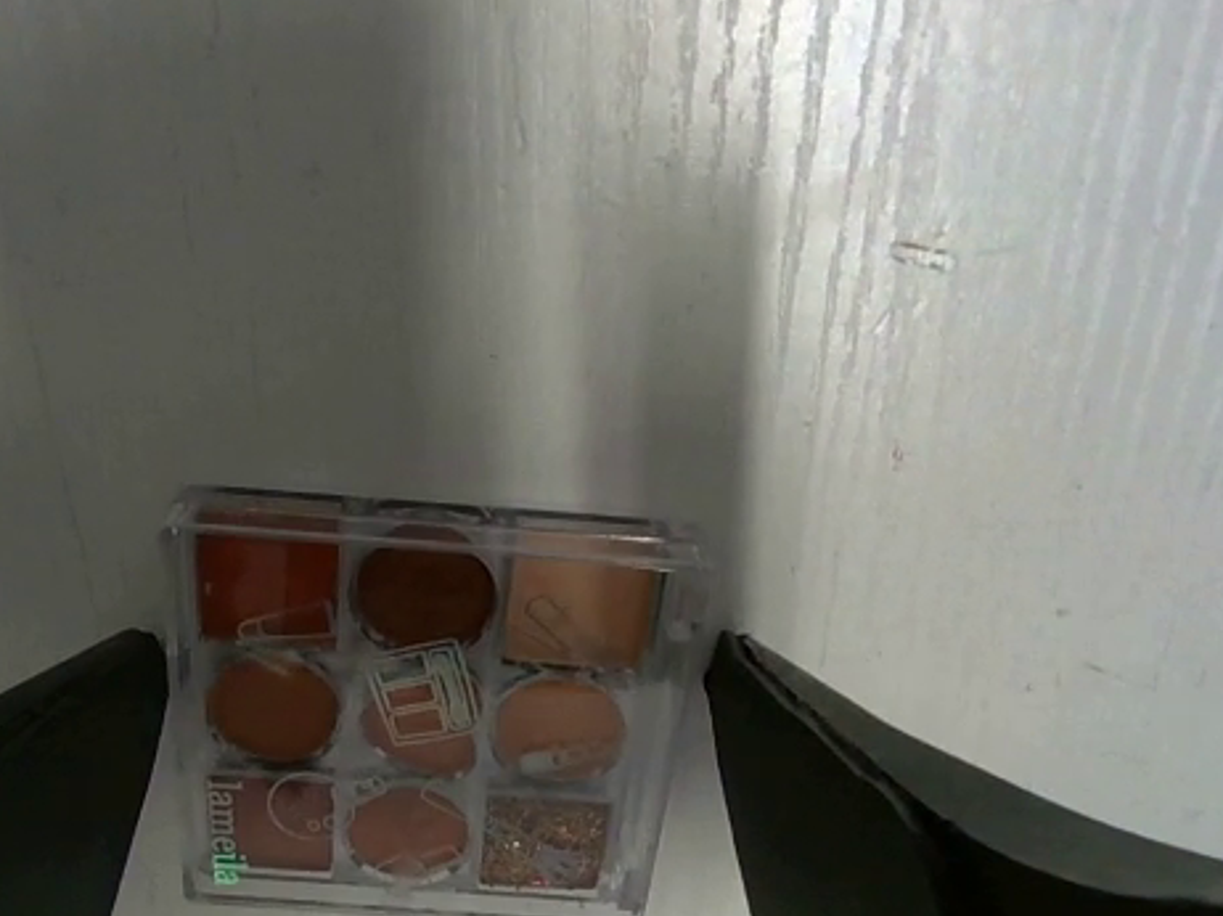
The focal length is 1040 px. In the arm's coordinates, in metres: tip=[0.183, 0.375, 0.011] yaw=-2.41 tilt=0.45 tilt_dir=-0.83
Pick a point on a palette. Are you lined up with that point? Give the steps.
Palette: at (422, 702)
Spot straight below the gripper: (436, 655)
Error right in the picture ≈ -0.001 m
Error up in the picture ≈ -0.003 m
Picture right, in the arm's axes = (cos(yaw), sin(yaw)) = (cos(-2.41), sin(-2.41)) = (-0.744, -0.668)
Picture up, in the arm's axes = (-sin(yaw), cos(yaw)) = (0.668, -0.744)
Move = error right × picture right + error up × picture up = -0.001 × (-0.744, -0.668) + (-0.003) × (0.668, -0.744) = (-0.001, 0.003) m
Goal = tip + move = (0.183, 0.375) + (-0.001, 0.003) = (0.182, 0.378) m
Length of the move = √((-0.001)² + 0.003²) = 0.003 m
Lined up (within 0.02 m)? 0.003 < 0.02, so yes
